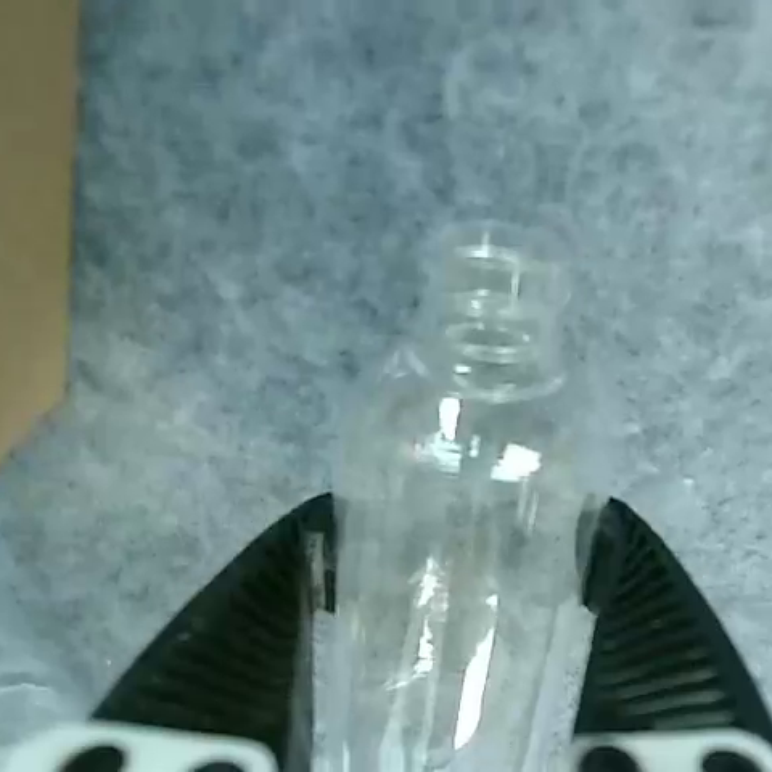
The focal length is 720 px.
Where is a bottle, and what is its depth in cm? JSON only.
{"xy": [457, 489], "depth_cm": 12.6}
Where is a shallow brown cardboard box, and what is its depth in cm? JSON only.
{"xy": [4, 76], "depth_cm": 8.3}
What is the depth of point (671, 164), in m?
0.103
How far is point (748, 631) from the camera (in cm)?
14.9
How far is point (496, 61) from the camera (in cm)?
9.8
